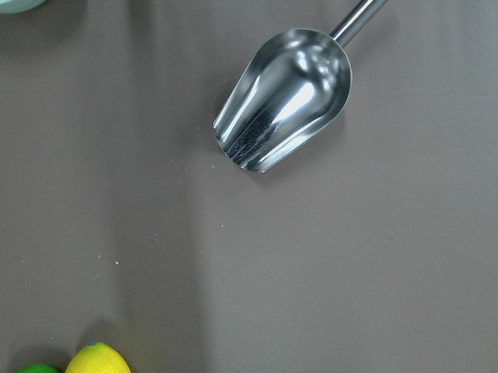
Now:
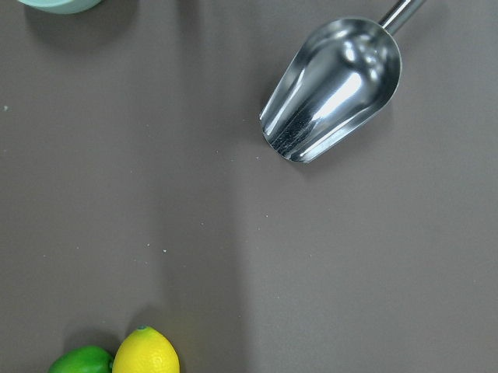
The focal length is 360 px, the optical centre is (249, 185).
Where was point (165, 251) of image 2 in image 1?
[117, 263]
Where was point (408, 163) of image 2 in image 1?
[360, 172]
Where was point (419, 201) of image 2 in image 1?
[371, 209]
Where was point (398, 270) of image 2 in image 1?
[351, 276]
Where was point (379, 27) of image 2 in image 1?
[330, 39]
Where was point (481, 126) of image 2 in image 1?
[428, 136]
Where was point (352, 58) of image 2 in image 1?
[306, 68]
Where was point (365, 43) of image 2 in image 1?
[317, 53]
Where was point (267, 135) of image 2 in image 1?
[222, 143]
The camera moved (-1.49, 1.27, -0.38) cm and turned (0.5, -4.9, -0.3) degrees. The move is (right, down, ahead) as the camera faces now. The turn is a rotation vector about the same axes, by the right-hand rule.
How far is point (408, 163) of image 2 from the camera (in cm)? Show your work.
Same point in image 1: (360, 172)
Lens distortion: small
Corrected for the turn = (360, 172) rotated by (-0.5, 4.9, 0.3) degrees = (395, 175)
Parallax in x = 395 - 408 = -13 px
Pixels from centre = 395 - 249 = 146 px
Depth = (focal length * move right - pixels from centre * move ahead) / parallax = (360 * (-1.49) - 146 * (-0.38)) / (-13) = (-536.4 - (-55.48)) / (-13) = -480.92 / (-13) = 37.0 cm
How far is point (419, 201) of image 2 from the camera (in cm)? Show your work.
Same point in image 1: (371, 209)
Lens distortion: small
Corrected for the turn = (371, 209) rotated by (-0.5, 4.9, 0.3) degrees = (406, 214)
Parallax in x = 406 - 419 = -13 px
Pixels from centre = 406 - 249 = 157 px
Depth = (focal length * move right - pixels from centre * move ahead) / parallax = (360 * (-1.49) - 157 * (-0.38)) / (-13) = (-536.4 - (-59.66)) / (-13) = -476.74 / (-13) = 36.7 cm
